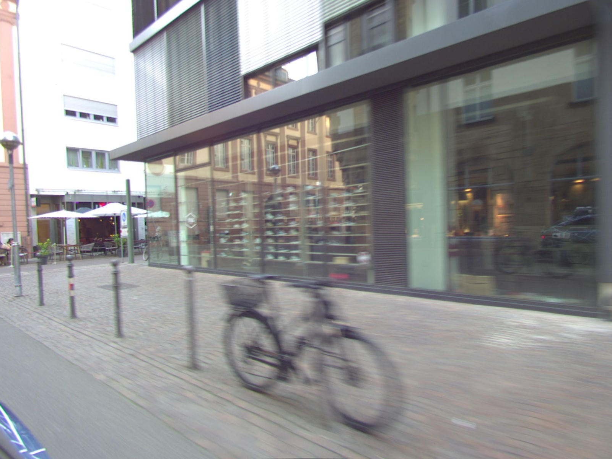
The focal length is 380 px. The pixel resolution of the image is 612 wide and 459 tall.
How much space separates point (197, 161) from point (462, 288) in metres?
8.75

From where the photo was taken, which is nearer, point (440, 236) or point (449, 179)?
point (449, 179)

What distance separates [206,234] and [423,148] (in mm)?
7944

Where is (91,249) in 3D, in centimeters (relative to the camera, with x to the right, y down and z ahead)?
(-1096, 98, 1964)

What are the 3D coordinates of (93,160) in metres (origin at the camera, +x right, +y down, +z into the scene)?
(-12.68, -4.02, 22.88)

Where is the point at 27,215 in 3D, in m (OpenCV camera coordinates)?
(-14.66, -0.75, 20.25)

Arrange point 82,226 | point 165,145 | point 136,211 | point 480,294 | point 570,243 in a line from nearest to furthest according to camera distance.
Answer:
point 480,294
point 570,243
point 165,145
point 136,211
point 82,226

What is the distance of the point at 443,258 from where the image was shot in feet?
22.2

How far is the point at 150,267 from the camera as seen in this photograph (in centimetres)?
1353

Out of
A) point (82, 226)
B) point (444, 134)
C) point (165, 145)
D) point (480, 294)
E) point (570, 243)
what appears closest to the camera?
point (480, 294)

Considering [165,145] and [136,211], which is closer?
[165,145]

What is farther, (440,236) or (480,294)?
(440,236)

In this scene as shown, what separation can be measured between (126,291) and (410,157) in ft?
22.7

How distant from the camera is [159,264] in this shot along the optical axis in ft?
43.0

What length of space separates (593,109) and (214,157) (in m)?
8.87

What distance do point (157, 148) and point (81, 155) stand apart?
13.5 m

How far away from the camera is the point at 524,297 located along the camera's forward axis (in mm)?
5776

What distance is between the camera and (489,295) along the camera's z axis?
6093 mm

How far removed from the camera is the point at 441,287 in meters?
6.84

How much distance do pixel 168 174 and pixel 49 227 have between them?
25.0ft

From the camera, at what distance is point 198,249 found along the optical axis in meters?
13.2

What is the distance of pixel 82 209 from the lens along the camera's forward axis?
80.1ft

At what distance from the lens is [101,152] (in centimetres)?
2322
